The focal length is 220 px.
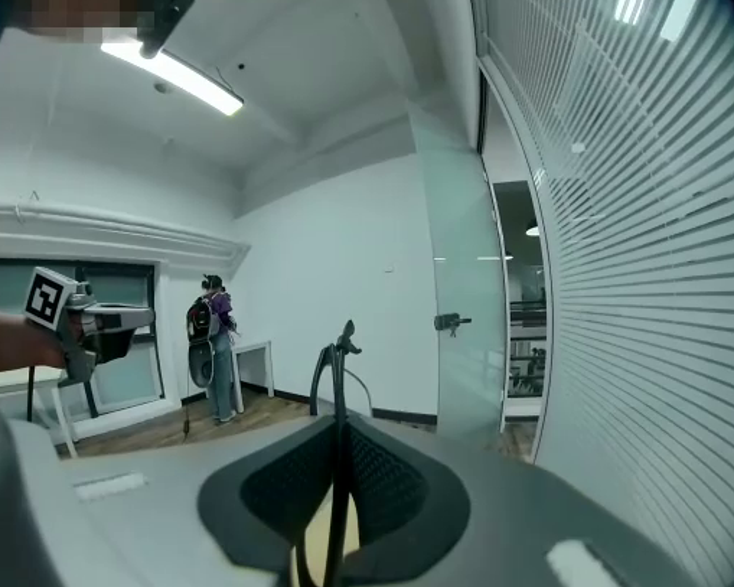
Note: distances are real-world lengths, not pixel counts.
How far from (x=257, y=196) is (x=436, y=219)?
8.707 ft

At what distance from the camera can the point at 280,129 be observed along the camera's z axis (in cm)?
203.5

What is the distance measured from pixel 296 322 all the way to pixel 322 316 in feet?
1.184

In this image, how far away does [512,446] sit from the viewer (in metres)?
1.314

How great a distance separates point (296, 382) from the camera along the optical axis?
7.705 ft

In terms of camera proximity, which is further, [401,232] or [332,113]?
[332,113]

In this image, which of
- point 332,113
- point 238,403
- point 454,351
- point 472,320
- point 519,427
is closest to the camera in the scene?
point 454,351

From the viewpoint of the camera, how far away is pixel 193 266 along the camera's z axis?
2358 mm

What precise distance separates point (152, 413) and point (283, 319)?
6.605 feet

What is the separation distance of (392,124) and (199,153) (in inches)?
99.98

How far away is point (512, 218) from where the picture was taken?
2.095 m

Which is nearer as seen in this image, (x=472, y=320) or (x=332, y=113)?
(x=472, y=320)

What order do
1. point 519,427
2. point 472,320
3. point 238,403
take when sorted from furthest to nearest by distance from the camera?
point 238,403 > point 519,427 > point 472,320

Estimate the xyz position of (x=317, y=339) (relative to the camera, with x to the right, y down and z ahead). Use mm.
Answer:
(-523, 494, 2250)

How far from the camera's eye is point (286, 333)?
2.413 metres

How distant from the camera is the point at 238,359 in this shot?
107.72 inches

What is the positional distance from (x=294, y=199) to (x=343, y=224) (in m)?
0.790

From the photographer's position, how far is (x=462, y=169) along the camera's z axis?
53.00 inches

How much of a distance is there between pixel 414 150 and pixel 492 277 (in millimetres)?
1408

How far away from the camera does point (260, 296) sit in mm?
2588

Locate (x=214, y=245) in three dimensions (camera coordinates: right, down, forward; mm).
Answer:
(-1961, -656, 2407)

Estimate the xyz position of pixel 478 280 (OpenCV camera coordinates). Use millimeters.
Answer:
(688, -86, 1297)
